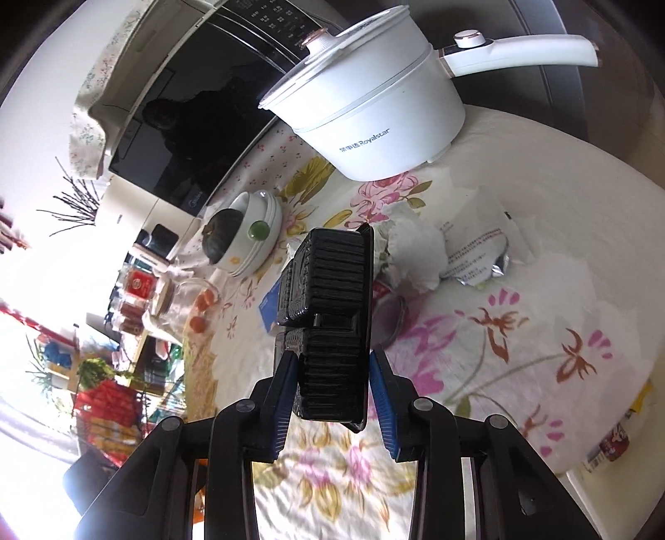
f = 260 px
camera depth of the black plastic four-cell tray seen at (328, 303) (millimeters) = 123
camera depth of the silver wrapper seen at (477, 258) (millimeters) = 177
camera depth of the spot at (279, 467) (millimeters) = 248
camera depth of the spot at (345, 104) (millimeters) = 200
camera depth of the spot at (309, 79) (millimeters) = 172
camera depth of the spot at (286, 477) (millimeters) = 235
